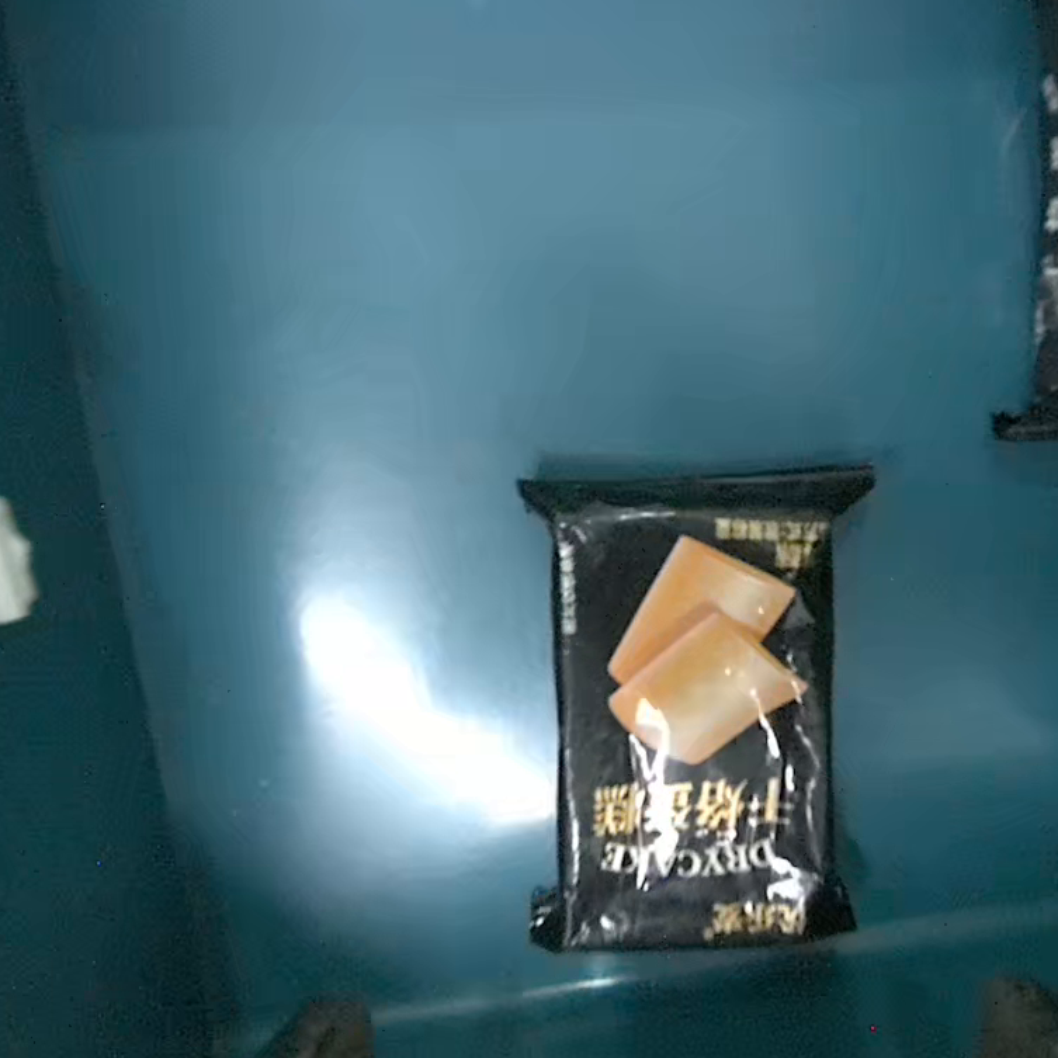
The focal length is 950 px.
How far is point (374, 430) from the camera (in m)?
0.15
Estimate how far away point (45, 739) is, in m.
0.12
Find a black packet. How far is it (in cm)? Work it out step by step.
Position in the image: (694, 562)
Opposite edges: (696, 478), (706, 946)
Size in pixels = sqrt((706 - 696)^2 + (946 - 478)^2) = 468 px
Real size ≈ 6.9 cm
Distance from the camera = focal length * real size / size in pixels = 950 * 6.9 / 468 = 14.0 cm
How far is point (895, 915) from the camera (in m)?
0.17
